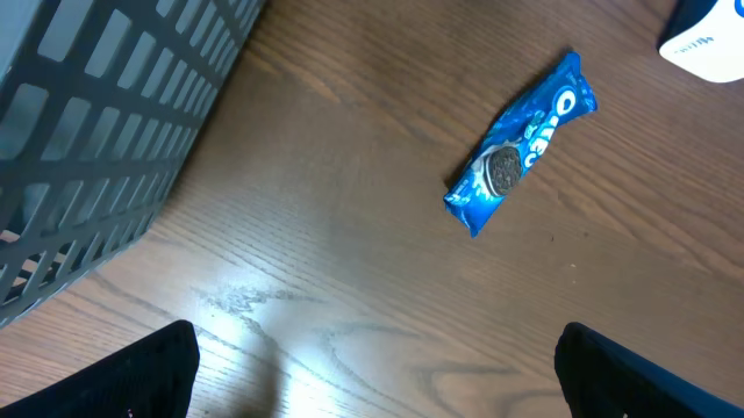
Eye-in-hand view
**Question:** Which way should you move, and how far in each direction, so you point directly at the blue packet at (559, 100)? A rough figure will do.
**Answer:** Right 0.17 meters, up 0.01 meters

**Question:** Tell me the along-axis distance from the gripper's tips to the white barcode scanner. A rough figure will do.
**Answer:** About 0.31 meters

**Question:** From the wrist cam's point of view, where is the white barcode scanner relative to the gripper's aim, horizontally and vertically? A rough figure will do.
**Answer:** Right 0.31 meters, up 0.07 meters

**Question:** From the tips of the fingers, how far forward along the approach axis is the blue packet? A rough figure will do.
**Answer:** About 0.28 meters

